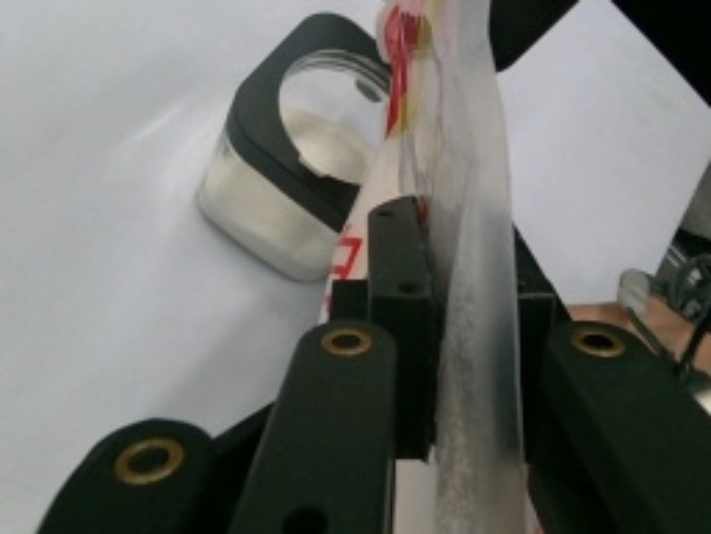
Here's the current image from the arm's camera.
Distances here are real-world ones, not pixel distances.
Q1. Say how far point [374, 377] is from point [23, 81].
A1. roughly 257 millimeters

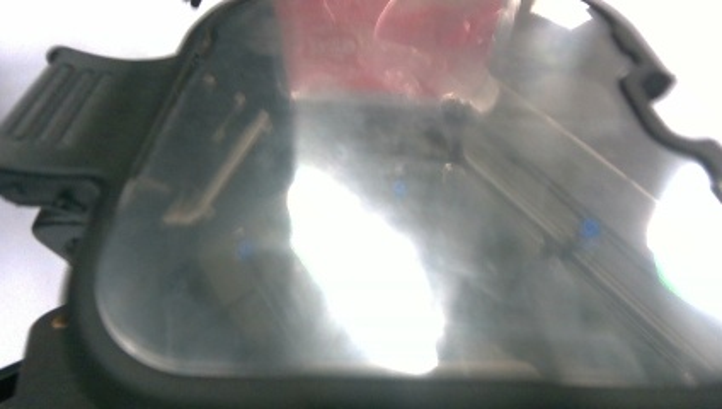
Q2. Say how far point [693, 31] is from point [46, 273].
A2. roughly 334 millimeters

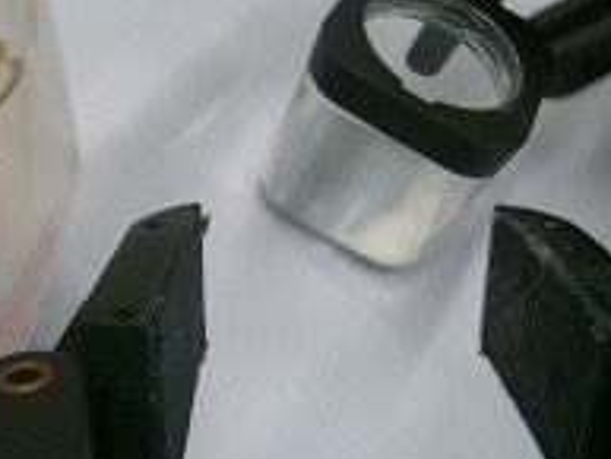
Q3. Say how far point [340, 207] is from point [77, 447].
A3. roughly 197 millimeters

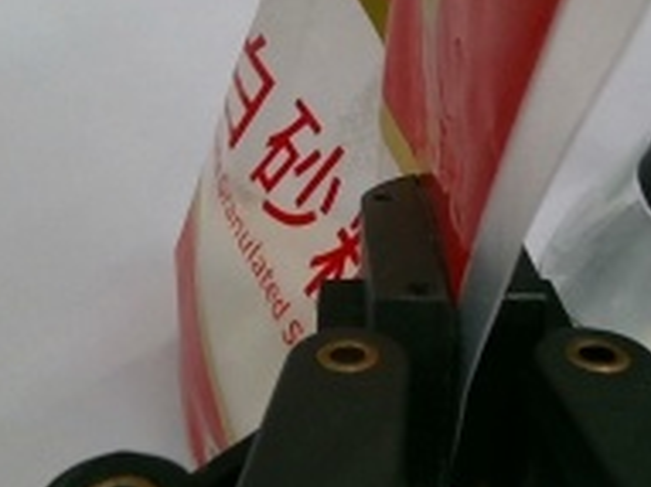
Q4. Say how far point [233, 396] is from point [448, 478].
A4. roughly 101 millimeters

